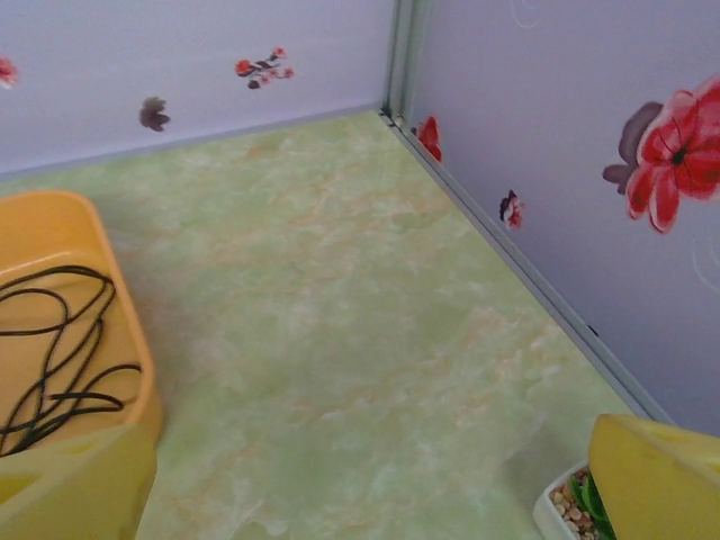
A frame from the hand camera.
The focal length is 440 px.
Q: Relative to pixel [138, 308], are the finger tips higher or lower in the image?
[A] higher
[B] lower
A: B
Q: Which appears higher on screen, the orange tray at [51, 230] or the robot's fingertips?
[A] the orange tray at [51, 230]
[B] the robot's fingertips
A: A
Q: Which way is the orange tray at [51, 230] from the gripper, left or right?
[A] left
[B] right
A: A
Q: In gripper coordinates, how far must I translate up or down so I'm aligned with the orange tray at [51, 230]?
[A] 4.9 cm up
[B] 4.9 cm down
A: B
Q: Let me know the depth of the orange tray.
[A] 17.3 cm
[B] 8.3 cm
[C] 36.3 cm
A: C
